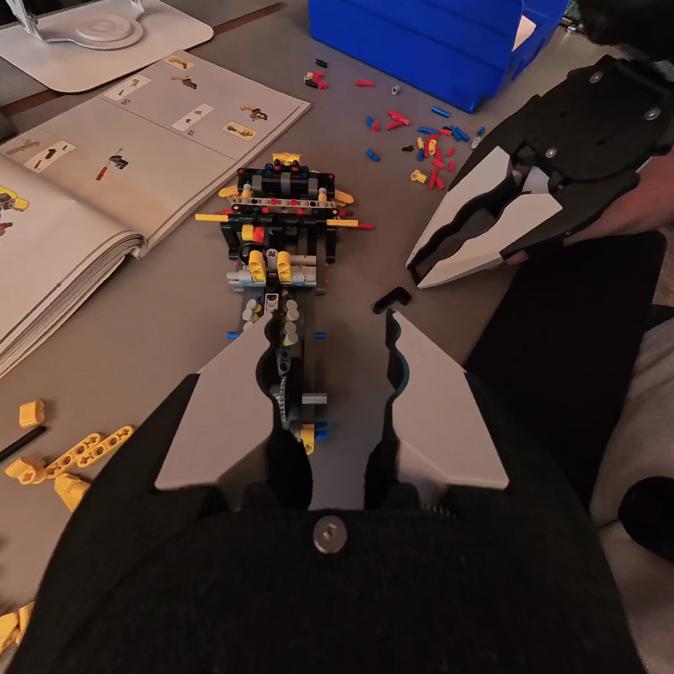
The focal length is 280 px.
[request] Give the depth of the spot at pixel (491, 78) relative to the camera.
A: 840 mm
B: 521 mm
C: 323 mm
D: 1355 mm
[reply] C
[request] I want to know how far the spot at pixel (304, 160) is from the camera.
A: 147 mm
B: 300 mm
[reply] B
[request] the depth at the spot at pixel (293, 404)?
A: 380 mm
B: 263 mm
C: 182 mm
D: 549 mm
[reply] C
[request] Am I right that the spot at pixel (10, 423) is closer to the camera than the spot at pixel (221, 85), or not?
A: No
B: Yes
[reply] B
